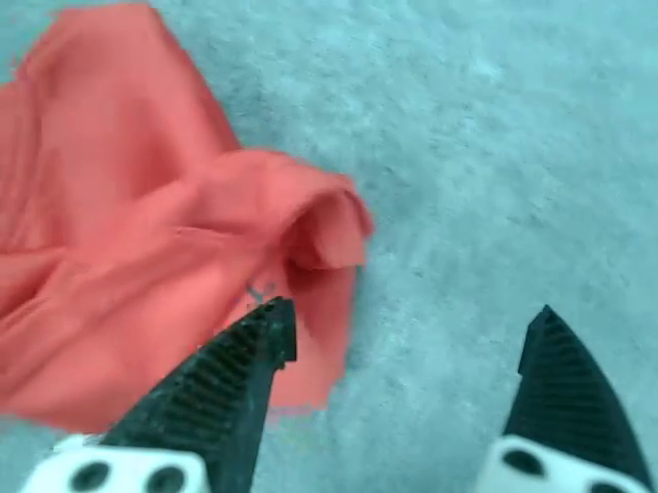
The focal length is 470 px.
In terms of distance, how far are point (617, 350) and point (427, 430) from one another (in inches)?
4.68

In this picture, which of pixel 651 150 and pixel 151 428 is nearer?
pixel 151 428

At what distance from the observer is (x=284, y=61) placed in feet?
0.738

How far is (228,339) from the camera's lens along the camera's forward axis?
0.111m

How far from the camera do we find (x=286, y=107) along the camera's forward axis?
0.747ft

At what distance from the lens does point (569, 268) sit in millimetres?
259

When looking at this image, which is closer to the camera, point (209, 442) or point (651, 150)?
point (209, 442)

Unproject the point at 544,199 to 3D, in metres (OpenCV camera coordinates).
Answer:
(0.119, -0.022, 0.252)

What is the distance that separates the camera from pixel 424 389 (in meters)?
0.256

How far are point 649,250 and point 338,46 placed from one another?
0.206 metres

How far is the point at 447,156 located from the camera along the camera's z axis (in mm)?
242

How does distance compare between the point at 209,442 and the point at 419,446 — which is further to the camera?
the point at 419,446

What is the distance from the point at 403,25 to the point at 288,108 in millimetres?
70

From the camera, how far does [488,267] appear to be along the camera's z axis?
252mm

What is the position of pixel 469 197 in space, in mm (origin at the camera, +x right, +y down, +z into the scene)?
(77, -22, 247)

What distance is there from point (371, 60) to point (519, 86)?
0.079 meters

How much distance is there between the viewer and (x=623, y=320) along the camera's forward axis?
26.6 cm

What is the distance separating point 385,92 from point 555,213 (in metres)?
0.114

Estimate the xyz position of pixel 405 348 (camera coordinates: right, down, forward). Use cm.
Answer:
(4.5, 5.9, 25.3)

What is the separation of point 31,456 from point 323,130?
0.728 ft

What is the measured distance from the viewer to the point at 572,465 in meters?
0.072
